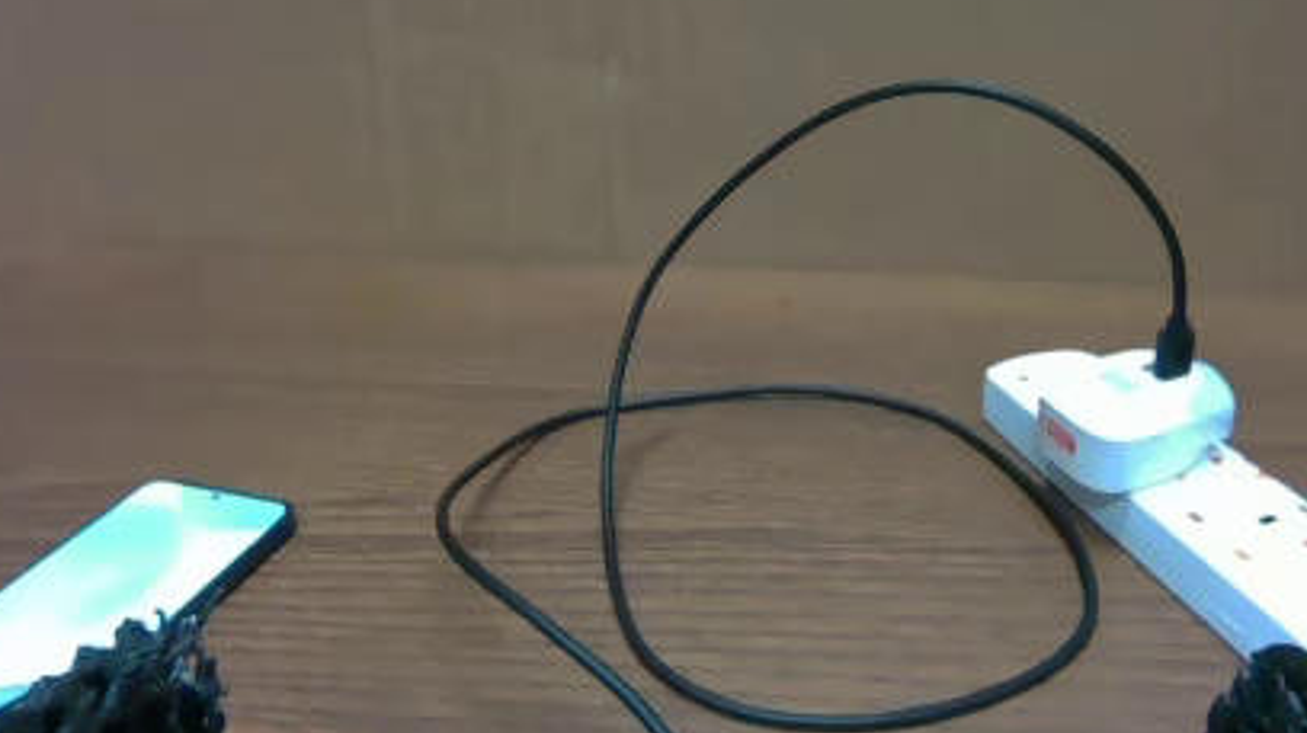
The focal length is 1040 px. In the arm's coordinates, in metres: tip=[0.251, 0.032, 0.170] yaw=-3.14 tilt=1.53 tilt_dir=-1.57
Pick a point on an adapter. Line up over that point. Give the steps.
Adapter: at (1129, 411)
Going straight down, the gripper lands: below the picture
Gap right in the picture ≈ 0.139 m
Gap up in the picture ≈ 0.256 m
Picture right, in the arm's axes = (cos(yaw), sin(yaw)) = (cos(-3.14), sin(-3.14)) = (-1.000, -0.002)
Picture up, in the arm's axes = (-sin(yaw), cos(yaw)) = (0.002, -1.000)
Move = gap right * picture right + gap up * picture up = 0.139 * (-1.000, -0.002) + 0.256 * (0.002, -1.000) = (-0.138, -0.256) m
Target = tip + move = (0.251, 0.032) + (-0.138, -0.256) = (0.113, -0.224) m
Distance to move = sqrt((-0.138)^2 + (-0.256)^2) = 0.291 m
Lined up already (within 0.02 m)? 0.291 >= 0.02, so no
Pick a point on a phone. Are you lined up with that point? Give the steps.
Phone: at (27, 635)
Going straight down, the gripper lands: below the picture
Gap right in the picture ≈ -0.246 m
Gap up in the picture ≈ 0.192 m
Picture right, in the arm's axes = (cos(yaw), sin(yaw)) = (cos(-3.14), sin(-3.14)) = (-1.000, -0.002)
Picture up, in the arm's axes = (-sin(yaw), cos(yaw)) = (0.002, -1.000)
Move = gap right * picture right + gap up * picture up = -0.246 * (-1.000, -0.002) + 0.192 * (0.002, -1.000) = (0.246, -0.192) m
Target = tip + move = (0.251, 0.032) + (0.246, -0.192) = (0.497, -0.160) m
Distance to move = sqrt(0.246^2 + (-0.192)^2) = 0.312 m
Lined up (within 0.02 m)? 0.312 >= 0.02, so no
